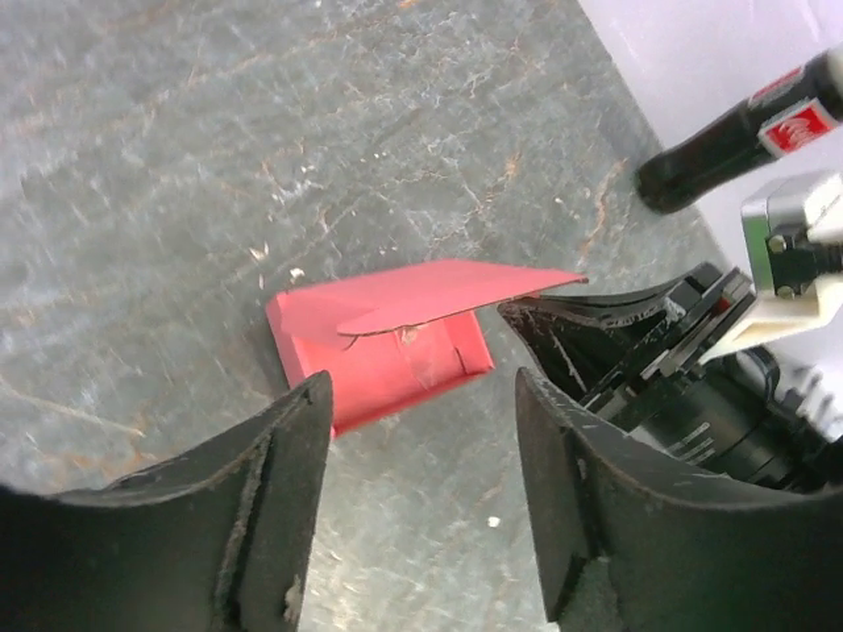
**In gripper-forward terms, how far away is the small pink thin-card paper box at pixel <383, 345> from the tips, in cm? Answer in JSON.**
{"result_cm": 11.8}

**Do I correct left or right to get aligned with the small pink thin-card paper box at pixel <383, 345>? Answer in JSON.**
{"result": "left"}

